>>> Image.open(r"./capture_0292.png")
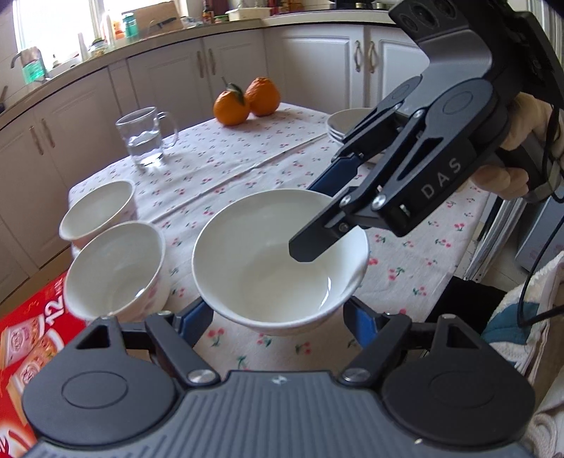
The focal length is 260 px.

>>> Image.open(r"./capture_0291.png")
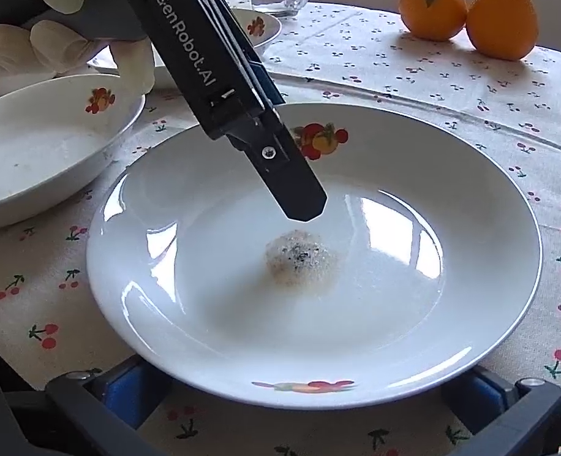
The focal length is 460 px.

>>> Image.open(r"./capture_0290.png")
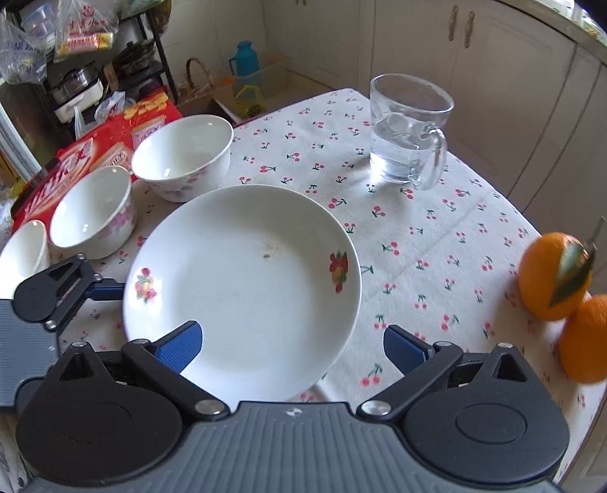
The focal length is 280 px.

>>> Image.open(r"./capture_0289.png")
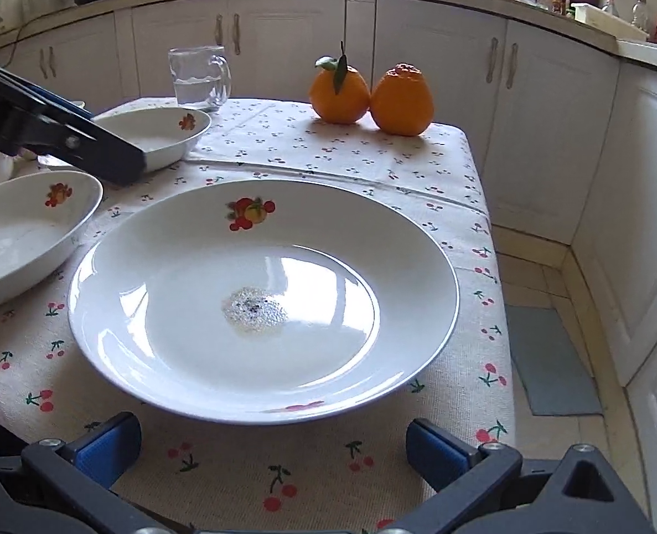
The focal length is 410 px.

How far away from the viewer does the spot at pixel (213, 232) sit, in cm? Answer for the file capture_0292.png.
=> about 17.4 cm
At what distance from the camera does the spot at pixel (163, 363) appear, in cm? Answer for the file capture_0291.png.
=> about 10.7 cm
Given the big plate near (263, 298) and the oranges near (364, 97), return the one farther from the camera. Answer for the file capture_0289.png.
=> the oranges
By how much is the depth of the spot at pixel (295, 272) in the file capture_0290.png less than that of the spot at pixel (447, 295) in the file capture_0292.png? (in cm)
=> 10.8 cm
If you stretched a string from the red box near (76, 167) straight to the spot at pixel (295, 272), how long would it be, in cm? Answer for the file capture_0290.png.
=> about 48.8 cm
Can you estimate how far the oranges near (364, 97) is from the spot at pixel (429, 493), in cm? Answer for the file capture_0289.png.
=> about 46.5 cm
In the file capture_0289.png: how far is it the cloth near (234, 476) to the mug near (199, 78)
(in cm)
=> about 52.4 cm
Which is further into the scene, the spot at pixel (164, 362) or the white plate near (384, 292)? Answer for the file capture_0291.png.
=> the white plate near (384, 292)
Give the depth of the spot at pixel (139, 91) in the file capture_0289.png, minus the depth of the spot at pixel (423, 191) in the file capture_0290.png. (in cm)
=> 103.2 cm
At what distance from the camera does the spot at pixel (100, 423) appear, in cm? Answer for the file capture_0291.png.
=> about 7.0 cm
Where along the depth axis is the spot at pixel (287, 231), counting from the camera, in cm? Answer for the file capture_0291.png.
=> about 18.2 cm
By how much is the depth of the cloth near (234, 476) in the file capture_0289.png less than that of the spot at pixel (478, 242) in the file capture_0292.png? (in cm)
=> 76.5 cm
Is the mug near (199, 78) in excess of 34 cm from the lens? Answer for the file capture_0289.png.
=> yes
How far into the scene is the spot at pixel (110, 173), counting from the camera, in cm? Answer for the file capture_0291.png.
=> about 25.8 cm
